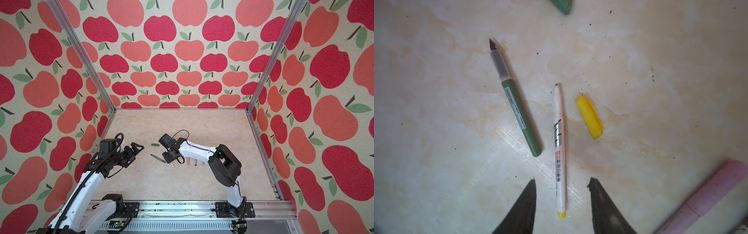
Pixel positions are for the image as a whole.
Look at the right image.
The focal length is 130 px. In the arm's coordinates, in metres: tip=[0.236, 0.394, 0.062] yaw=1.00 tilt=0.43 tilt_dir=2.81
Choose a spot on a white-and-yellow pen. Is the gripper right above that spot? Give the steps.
White-and-yellow pen: pixel (559, 142)
Going straight down, the gripper lands at: (565, 161)
Offset right in the picture ≈ -0.007 m
Offset up in the picture ≈ 0.020 m
Picture right, in the arm's axes = (cos(yaw), sin(yaw)) = (cos(1.00), sin(1.00)) = (0.540, 0.841)
Picture up, in the arm's axes = (-sin(yaw), cos(yaw)) = (-0.841, 0.540)
Move = offset right × picture right + offset up × picture up = -0.007 × (0.540, 0.841) + 0.020 × (-0.841, 0.540) = (-0.021, 0.005) m
New position = tip + move = (0.236, 0.394) + (-0.021, 0.005) = (0.215, 0.399) m
Length of the move = √((-0.021)² + 0.005²) = 0.022 m
Lined up (within 0.02 m)? 0.022 ≥ 0.02, so no
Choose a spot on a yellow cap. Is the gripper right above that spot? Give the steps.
Yellow cap: pixel (589, 117)
Going straight down, the gripper lands at: (565, 161)
Offset right in the picture ≈ 0.024 m
Offset up in the picture ≈ 0.043 m
Picture right, in the arm's axes = (cos(yaw), sin(yaw)) = (cos(1.00), sin(1.00)) = (0.540, 0.841)
Picture up, in the arm's axes = (-sin(yaw), cos(yaw)) = (-0.841, 0.540)
Move = offset right × picture right + offset up × picture up = 0.024 × (0.540, 0.841) + 0.043 × (-0.841, 0.540) = (-0.023, 0.043) m
New position = tip + move = (0.236, 0.394) + (-0.023, 0.043) = (0.213, 0.437) m
Length of the move = √((-0.023)² + 0.043²) = 0.049 m
Lined up (within 0.02 m)? 0.049 ≥ 0.02, so no
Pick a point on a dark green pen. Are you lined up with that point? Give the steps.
Dark green pen: pixel (516, 105)
Going straight down, the gripper lands at: (565, 161)
Offset right in the picture ≈ -0.050 m
Offset up in the picture ≈ 0.054 m
Picture right, in the arm's axes = (cos(yaw), sin(yaw)) = (cos(1.00), sin(1.00)) = (0.540, 0.841)
Picture up, in the arm's axes = (-sin(yaw), cos(yaw)) = (-0.841, 0.540)
Move = offset right × picture right + offset up × picture up = -0.050 × (0.540, 0.841) + 0.054 × (-0.841, 0.540) = (-0.072, -0.013) m
New position = tip + move = (0.236, 0.394) + (-0.072, -0.013) = (0.164, 0.381) m
Length of the move = √((-0.072)² + (-0.013)²) = 0.073 m
Lined up (within 0.02 m)? 0.073 ≥ 0.02, so no
